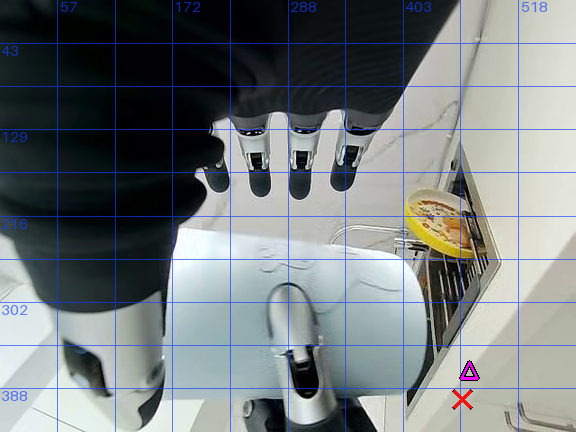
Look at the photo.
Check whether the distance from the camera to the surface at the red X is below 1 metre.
Yes
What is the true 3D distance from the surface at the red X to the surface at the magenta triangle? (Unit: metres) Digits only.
0.180
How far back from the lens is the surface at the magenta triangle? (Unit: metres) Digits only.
0.556
